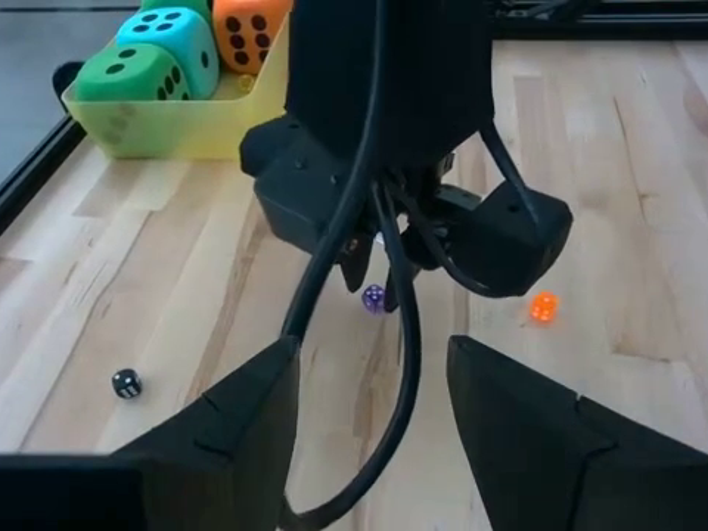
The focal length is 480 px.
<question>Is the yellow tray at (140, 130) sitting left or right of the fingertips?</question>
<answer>Left</answer>
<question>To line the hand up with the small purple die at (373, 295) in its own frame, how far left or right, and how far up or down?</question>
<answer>Right by 1.7 cm, down by 7.3 cm</answer>
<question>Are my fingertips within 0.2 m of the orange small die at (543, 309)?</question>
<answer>Nope</answer>
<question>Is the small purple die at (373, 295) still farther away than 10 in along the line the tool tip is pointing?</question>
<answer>Nope</answer>
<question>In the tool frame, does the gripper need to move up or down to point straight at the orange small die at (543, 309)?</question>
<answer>Down</answer>
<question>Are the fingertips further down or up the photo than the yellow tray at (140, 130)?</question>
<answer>Down</answer>
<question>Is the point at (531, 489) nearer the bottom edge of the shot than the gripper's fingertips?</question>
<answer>Yep</answer>
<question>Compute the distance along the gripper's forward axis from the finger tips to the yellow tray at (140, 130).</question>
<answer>Approximately 36.6 cm</answer>
